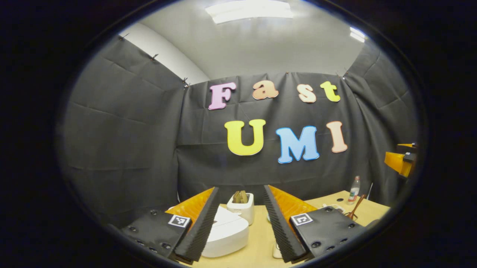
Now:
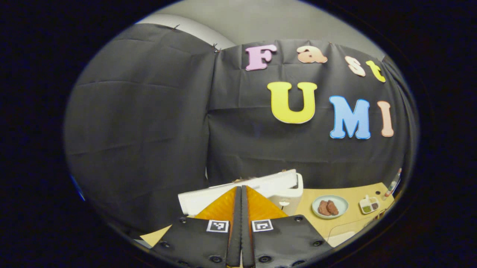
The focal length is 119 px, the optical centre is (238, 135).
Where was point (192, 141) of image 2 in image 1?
[164, 171]
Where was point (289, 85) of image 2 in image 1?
[242, 123]
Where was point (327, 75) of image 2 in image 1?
[277, 108]
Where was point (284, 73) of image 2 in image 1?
[239, 111]
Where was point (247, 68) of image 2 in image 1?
[209, 107]
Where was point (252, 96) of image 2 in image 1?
[212, 133]
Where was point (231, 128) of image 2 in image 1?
[196, 160]
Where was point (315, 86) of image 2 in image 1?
[264, 122]
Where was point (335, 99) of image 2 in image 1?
[281, 131]
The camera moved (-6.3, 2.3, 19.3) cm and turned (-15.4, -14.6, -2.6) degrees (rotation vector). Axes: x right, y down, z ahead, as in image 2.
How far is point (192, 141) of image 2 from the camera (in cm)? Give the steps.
Same point in image 1: (164, 171)
Lens distortion: too large to triangulate
Depth ≈ 89.8 cm
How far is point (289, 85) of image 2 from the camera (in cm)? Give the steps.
Same point in image 1: (242, 123)
Lens distortion: too large to triangulate
Depth ≈ 70.4 cm
